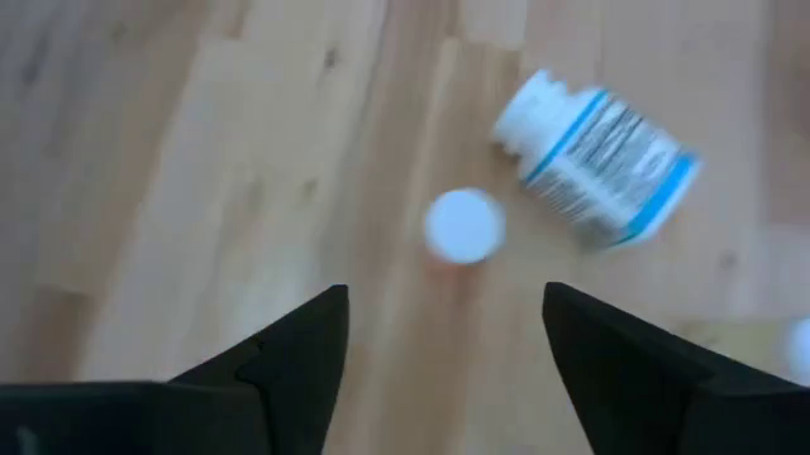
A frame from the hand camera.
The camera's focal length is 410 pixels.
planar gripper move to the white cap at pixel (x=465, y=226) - Right by 1 centimeter, then up by 1 centimeter.
